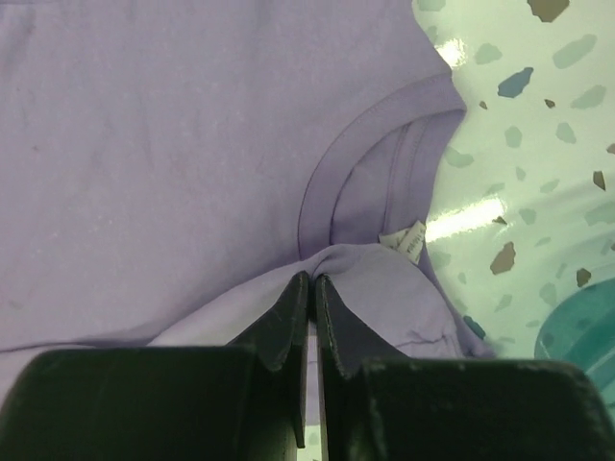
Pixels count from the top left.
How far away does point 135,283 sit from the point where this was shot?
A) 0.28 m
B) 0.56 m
A

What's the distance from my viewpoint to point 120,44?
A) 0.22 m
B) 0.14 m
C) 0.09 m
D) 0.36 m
A

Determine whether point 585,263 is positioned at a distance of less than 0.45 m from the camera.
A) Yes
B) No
A

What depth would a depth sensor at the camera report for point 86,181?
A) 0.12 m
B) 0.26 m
B

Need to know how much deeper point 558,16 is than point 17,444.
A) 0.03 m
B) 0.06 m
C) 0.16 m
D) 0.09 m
C

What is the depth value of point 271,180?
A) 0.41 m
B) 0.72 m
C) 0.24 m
C

